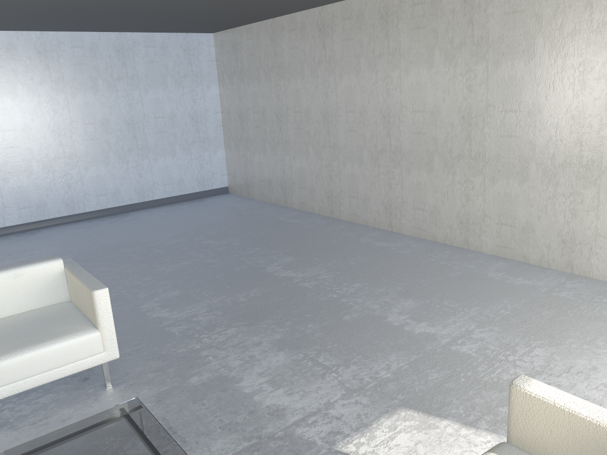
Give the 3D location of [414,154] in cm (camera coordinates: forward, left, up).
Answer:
(540, -114, 75)

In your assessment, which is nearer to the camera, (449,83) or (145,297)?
(145,297)

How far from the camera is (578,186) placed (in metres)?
4.14

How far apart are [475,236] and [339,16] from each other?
2845 mm

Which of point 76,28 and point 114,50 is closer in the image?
point 76,28

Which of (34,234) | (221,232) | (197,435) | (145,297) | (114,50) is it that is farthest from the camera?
(114,50)

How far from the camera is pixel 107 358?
301cm

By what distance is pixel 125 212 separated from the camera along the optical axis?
7685 mm

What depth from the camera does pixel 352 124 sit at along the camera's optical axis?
6018 mm

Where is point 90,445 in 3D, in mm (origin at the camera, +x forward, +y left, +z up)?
(2242, 909, -931)

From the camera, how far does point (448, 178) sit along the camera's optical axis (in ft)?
16.8

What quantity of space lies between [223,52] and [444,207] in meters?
4.47

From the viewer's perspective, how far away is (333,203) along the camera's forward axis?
6591 mm

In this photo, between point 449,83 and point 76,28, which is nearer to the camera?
point 449,83

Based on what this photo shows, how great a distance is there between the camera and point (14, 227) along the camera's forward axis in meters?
6.84

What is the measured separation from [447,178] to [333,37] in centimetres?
217

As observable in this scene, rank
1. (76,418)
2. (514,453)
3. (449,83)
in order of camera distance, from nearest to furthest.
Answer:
(514,453), (76,418), (449,83)

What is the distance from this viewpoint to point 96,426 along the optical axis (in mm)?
2370

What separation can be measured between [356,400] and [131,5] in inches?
174

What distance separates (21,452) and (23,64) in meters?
5.78

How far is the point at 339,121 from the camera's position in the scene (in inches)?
244

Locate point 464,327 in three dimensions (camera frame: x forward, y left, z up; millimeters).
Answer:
(3508, -1074, -667)

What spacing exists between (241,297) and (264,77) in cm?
397
